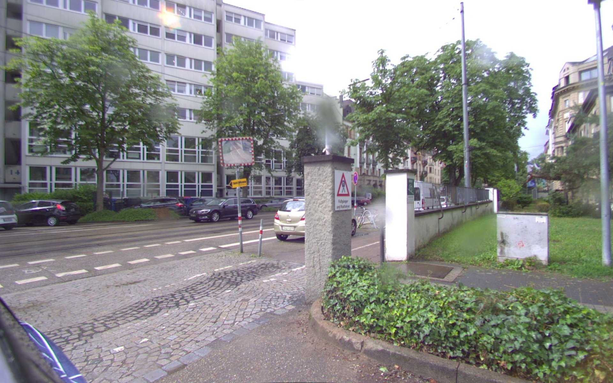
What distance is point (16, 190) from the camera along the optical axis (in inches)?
1080

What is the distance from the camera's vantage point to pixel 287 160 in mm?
40771

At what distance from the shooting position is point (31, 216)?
17127 millimetres

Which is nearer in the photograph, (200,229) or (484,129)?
(200,229)

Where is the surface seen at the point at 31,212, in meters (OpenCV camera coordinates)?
(-14.63, 1.18, 17.23)

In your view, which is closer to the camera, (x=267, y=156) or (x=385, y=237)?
(x=385, y=237)

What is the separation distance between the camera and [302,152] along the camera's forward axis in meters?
38.1

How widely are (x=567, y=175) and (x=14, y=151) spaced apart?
139 ft

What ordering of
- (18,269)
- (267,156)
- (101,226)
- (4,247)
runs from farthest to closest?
(101,226) → (267,156) → (4,247) → (18,269)

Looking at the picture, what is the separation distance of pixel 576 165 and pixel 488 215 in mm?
4823

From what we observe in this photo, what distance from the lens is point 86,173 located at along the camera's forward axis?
33626 millimetres

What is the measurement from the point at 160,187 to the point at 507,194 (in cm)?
3176

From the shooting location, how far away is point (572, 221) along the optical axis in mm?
14950

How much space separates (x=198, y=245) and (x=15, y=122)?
2816cm

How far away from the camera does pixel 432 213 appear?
8237mm

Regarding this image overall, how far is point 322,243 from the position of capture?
1065cm

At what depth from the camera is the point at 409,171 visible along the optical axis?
6.46 meters

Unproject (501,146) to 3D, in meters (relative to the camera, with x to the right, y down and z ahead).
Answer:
(17.80, -3.81, 28.43)

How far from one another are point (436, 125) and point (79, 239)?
25.9m

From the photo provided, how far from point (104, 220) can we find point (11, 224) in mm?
4694

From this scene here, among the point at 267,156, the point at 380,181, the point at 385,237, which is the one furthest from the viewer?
the point at 380,181

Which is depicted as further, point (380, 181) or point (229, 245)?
point (380, 181)

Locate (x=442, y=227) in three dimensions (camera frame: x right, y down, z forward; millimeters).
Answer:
(4039, 1025, 9161)
